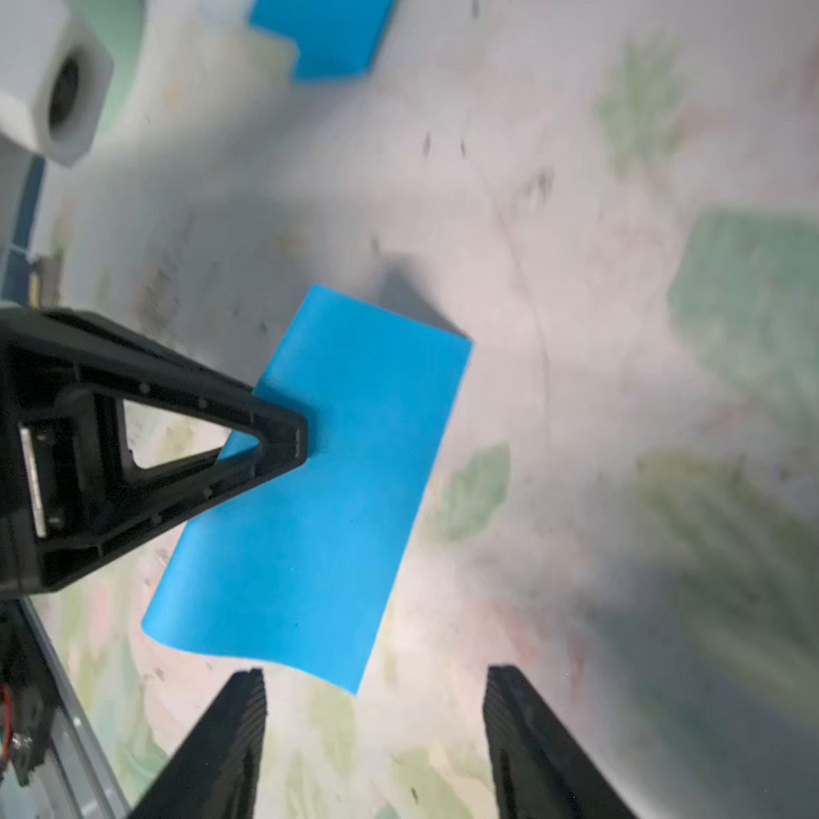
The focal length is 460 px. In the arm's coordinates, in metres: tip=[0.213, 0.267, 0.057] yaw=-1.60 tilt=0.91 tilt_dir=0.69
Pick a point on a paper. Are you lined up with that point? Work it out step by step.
Paper: pixel (323, 496)
Spot straight below the gripper: (475, 639)
Offset right in the picture: about -0.037 m
Offset up in the picture: about 0.037 m
Picture right, in the arm's axes = (cos(yaw), sin(yaw)) = (cos(-1.60), sin(-1.60)) = (-0.029, -1.000)
Picture up, in the arm's axes = (-sin(yaw), cos(yaw)) = (1.000, -0.029)
Move = offset right * picture right + offset up * picture up = -0.037 * (-0.029, -1.000) + 0.037 * (1.000, -0.029) = (0.038, 0.036) m
Goal = tip + move = (0.213, 0.267) + (0.038, 0.036) = (0.251, 0.303) m
Distance to move = sqrt(0.038^2 + 0.036^2) = 0.052 m
Lined up (within 0.02 m)? 0.052 >= 0.02, so no
